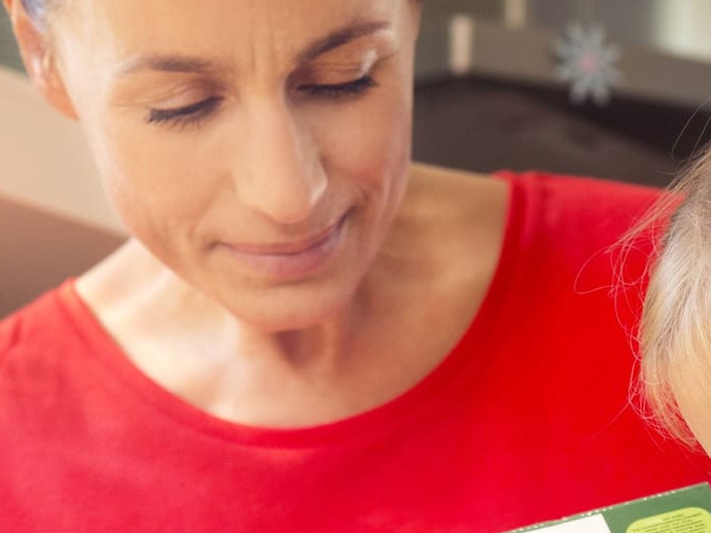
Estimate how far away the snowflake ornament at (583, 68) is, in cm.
169.4
